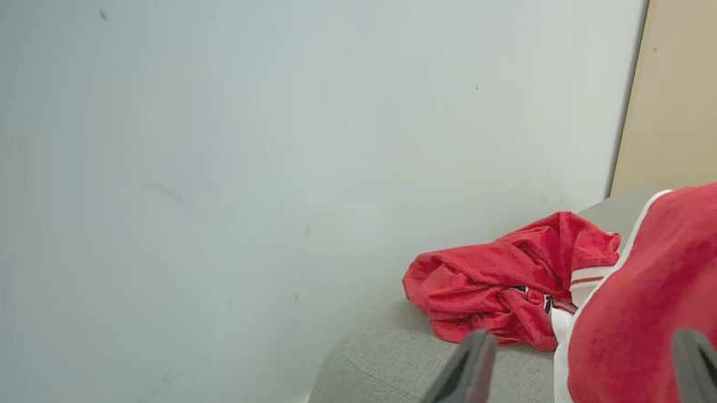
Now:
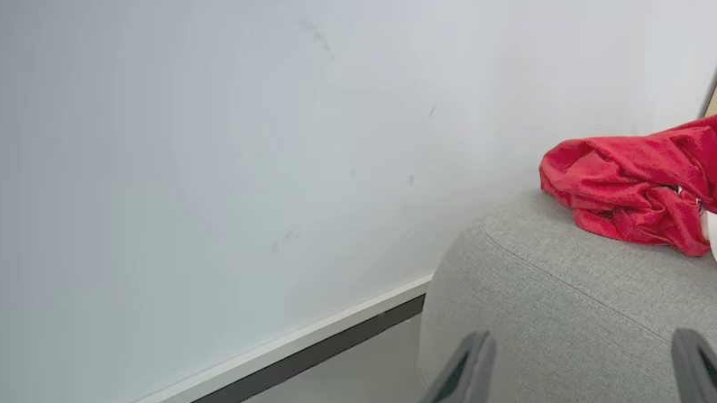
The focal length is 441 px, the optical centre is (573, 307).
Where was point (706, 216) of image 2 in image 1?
[551, 313]
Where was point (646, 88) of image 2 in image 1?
[543, 161]
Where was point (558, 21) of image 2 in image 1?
[431, 124]
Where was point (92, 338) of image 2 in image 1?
out of view
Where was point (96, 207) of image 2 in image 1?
out of view
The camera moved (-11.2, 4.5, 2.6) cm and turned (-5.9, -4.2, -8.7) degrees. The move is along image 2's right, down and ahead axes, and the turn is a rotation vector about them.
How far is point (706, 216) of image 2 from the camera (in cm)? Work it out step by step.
In image 1: (551, 313)
Lens distortion: small
With the camera's turn undone = (551, 313) rotated by (5.9, 4.2, 8.7) degrees = (586, 267)
Shift in x = 586 - 706 = -120 px
Pixels from centre = 586 - 573 = 13 px
Depth = (focal length * move right - pixels from centre * move ahead) / shift = (441 * (-11.2) - 13 * 2.6) / (-120) = (-4939.2 - 33.8) / (-120) = -4973 / (-120) = 41.4 cm
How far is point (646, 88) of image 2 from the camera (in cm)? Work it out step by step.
In image 1: (543, 161)
Lens distortion: small
With the camera's turn undone = (543, 161) rotated by (5.9, 4.2, 8.7) degrees = (602, 108)
Shift in x = 602 - 646 = -44 px
Pixels from centre = 602 - 573 = 29 px
Depth = (focal length * move right - pixels from centre * move ahead) / shift = (441 * (-11.2) - 29 * 2.6) / (-44) = (-4939.2 - 75.4) / (-44) = -5014.6 / (-44) = 114.0 cm
